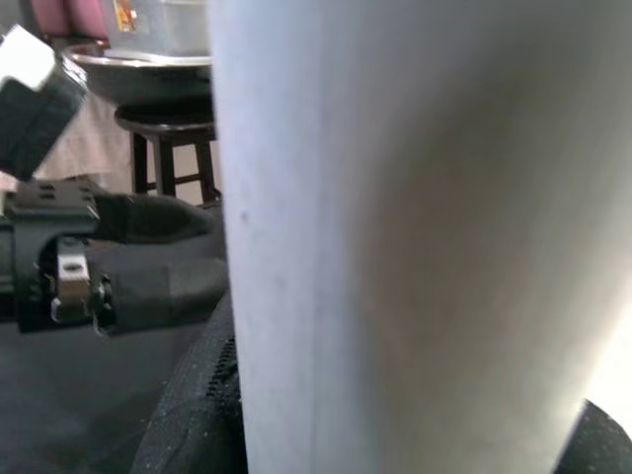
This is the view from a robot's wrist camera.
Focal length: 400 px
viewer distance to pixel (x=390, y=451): 6 cm
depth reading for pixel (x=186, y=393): 6 cm
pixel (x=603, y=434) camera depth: 6 cm
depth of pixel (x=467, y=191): 4 cm
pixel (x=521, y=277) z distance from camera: 5 cm
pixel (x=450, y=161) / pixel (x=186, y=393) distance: 5 cm
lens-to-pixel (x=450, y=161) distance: 4 cm
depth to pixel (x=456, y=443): 6 cm
